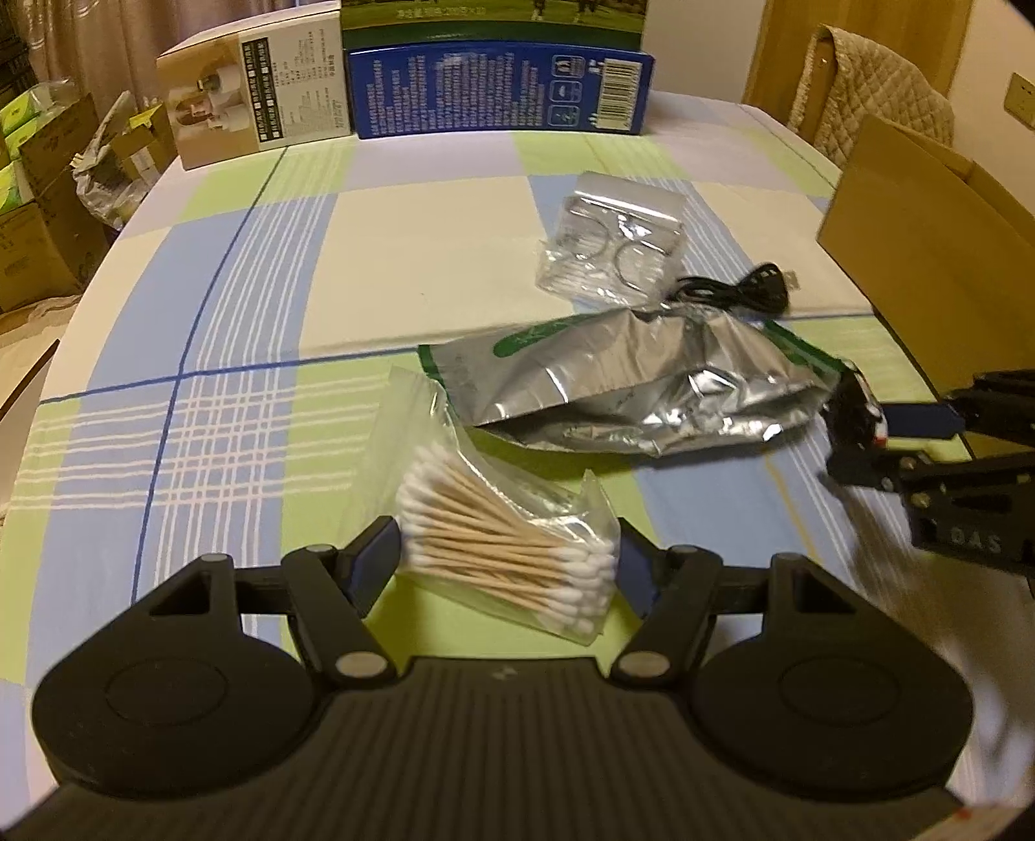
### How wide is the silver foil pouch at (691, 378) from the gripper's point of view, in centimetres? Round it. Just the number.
6

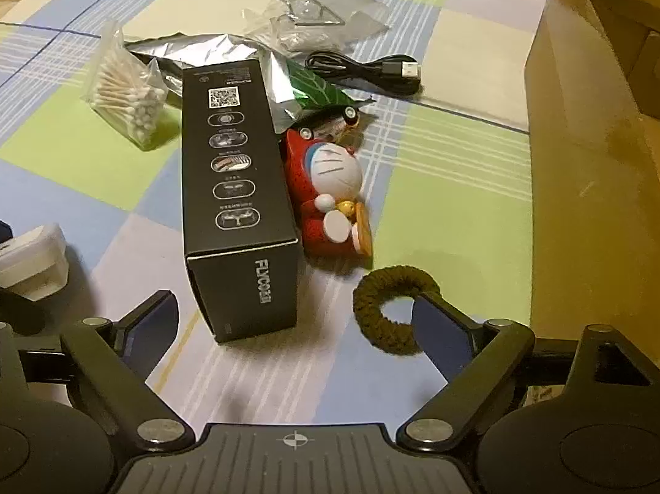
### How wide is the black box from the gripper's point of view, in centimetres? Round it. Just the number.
4

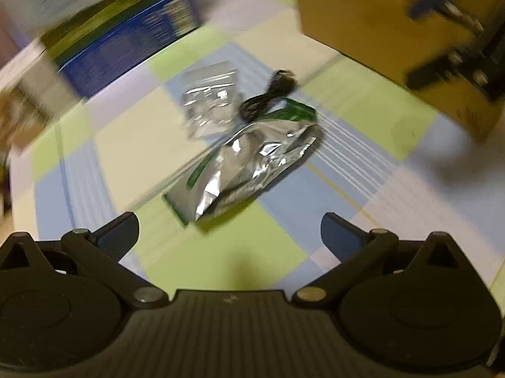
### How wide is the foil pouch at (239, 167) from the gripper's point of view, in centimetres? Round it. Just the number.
6

